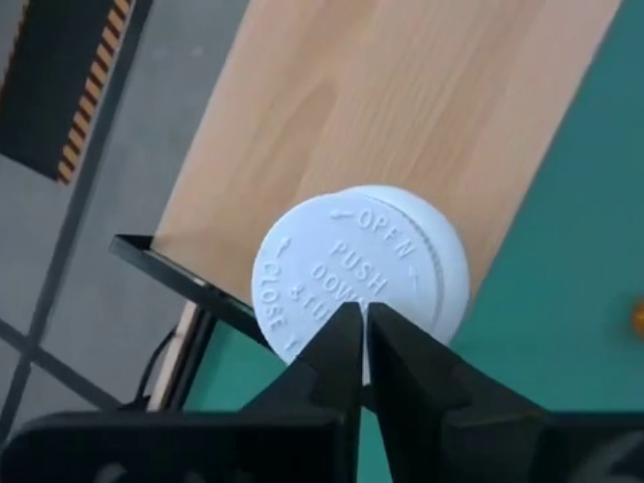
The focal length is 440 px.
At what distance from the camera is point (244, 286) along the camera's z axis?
26.9 cm

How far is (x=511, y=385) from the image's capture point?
35.2cm

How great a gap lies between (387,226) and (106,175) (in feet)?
5.589

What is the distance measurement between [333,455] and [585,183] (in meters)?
0.373

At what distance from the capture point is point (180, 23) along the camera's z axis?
4.893ft

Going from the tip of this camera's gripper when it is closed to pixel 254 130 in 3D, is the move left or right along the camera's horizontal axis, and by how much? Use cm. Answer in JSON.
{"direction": "left", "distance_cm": 5.3}

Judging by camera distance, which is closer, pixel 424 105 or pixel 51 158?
pixel 424 105

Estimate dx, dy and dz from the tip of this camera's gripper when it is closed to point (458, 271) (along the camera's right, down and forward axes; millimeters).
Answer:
(25, -12, 6)

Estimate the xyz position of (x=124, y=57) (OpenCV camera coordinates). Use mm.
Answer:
(-713, -664, 1566)

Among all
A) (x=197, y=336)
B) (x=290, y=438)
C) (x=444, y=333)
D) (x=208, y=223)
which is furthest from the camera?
(x=197, y=336)

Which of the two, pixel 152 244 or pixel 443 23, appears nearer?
pixel 443 23

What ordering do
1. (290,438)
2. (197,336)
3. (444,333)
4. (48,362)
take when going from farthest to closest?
(48,362)
(197,336)
(444,333)
(290,438)

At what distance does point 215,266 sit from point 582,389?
0.970 feet

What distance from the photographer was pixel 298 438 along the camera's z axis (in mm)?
34

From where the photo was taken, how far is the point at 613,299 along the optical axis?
330 millimetres

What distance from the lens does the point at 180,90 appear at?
1.487 metres

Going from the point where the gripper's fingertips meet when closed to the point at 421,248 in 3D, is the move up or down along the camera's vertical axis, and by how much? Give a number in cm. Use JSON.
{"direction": "up", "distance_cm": 1.8}

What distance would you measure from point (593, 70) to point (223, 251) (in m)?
0.317

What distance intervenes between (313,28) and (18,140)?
1.927m

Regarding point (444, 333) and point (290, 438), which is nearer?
point (290, 438)

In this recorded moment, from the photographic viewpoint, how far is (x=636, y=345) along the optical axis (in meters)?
0.324

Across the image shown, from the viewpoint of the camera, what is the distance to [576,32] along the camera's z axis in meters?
0.213

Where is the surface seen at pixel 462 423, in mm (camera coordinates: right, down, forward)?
(17, 22, 52)

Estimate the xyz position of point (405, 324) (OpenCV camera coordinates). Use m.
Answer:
(0.017, 0.017, 0.089)

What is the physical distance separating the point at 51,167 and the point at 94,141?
0.736ft

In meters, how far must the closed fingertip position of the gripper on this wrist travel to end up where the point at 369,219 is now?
0.026

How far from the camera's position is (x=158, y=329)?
149.5 cm
